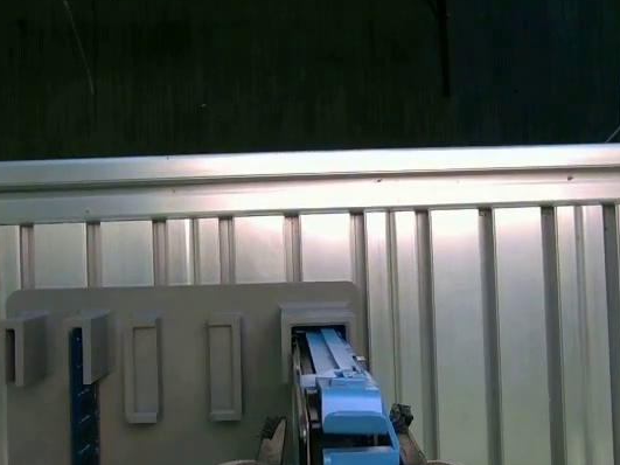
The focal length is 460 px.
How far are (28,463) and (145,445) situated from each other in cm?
6.8

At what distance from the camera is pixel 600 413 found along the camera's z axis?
0.284 meters

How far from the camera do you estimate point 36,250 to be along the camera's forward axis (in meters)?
0.271

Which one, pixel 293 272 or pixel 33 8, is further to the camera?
pixel 33 8

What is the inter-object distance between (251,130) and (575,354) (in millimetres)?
920

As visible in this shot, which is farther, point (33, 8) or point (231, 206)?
point (33, 8)

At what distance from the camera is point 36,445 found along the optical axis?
0.261 meters

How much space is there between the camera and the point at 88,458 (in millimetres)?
249

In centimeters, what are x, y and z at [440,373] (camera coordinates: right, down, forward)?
(8.0, 8.6, 28.1)

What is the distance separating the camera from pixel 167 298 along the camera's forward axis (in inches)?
10.49

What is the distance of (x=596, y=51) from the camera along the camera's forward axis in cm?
116.8

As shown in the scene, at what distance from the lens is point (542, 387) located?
0.930 feet

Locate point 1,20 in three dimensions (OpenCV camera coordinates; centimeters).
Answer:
(-72.4, -49.8, 107.4)

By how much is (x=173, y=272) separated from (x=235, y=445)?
0.107 m

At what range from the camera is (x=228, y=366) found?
0.260 m

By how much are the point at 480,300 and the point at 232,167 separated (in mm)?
172

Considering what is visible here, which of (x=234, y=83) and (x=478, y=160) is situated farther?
(x=234, y=83)
